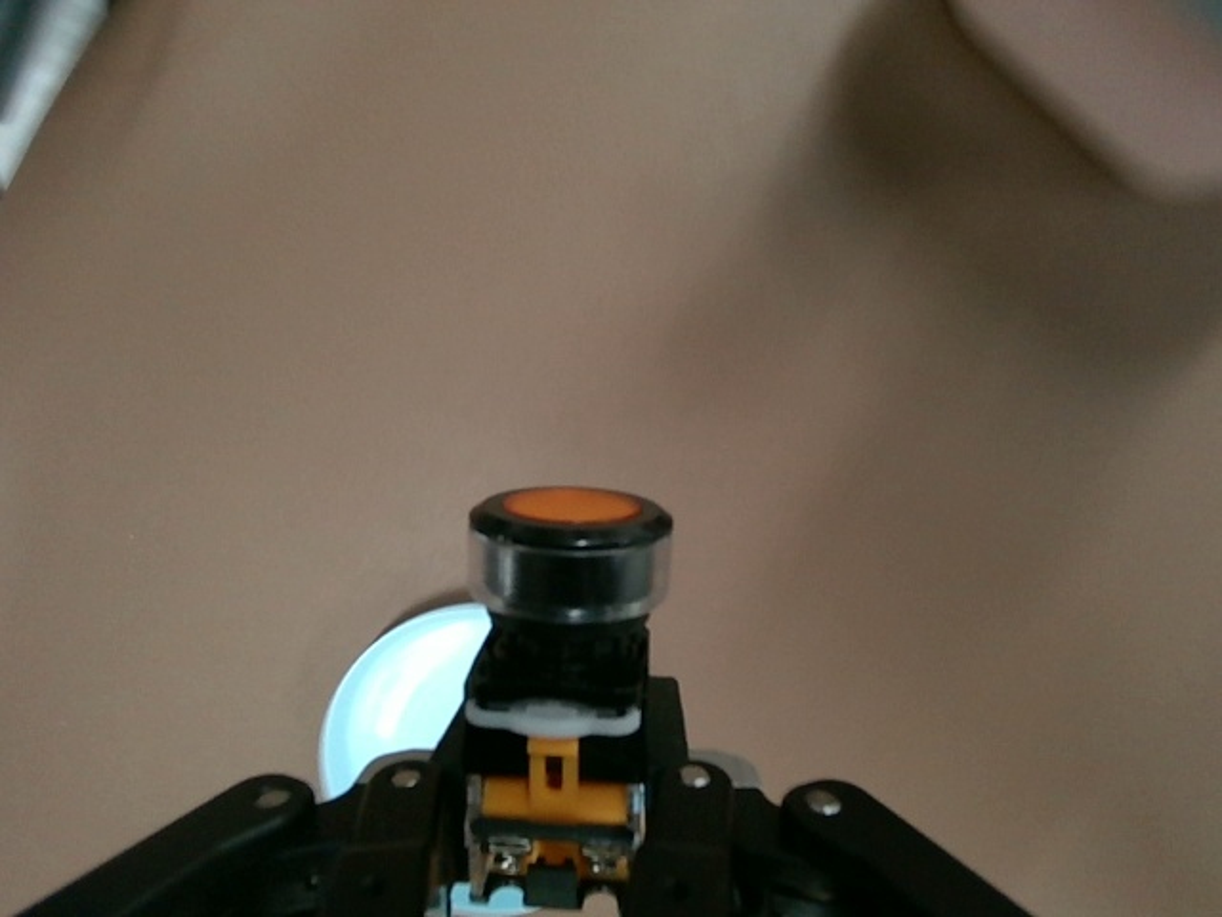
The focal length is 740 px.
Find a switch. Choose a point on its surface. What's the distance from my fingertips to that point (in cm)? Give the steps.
Where the fingertips would meet: at (570, 746), depth ≈ 16.4 cm
Switch: at (568, 574), depth ≈ 11.2 cm
Forward = object depth - fingertip depth = 11.2 - 16.4 = -5.2 cm
Right of the fingertips ≈ 0.3 cm
Down from the fingertips ≈ -4.6 cm
Total distance = sqrt(forward^2 + right^2 + down^2) = sqrt((-5.2)^2 + 0.3^2 + (-4.6)^2) = 6.9 cm
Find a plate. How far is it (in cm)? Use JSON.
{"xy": [394, 698], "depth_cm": 41.5}
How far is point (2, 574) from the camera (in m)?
0.42
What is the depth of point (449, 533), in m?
0.41
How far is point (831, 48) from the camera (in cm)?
37.7
